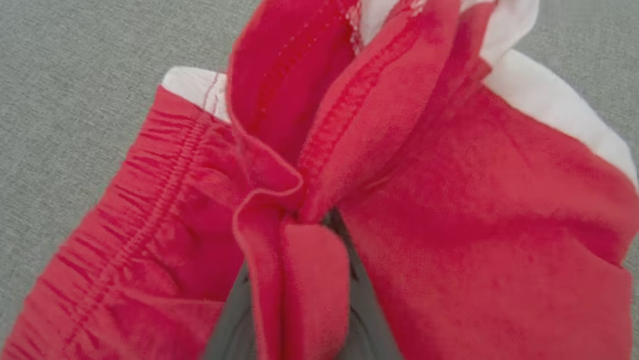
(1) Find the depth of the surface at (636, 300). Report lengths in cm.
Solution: 14.8
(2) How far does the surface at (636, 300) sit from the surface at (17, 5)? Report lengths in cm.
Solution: 30.3
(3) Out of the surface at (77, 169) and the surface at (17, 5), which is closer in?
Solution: surface at (77, 169)
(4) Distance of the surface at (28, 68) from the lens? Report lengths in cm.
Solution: 19.4
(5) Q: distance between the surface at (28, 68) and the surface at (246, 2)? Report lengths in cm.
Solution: 10.6
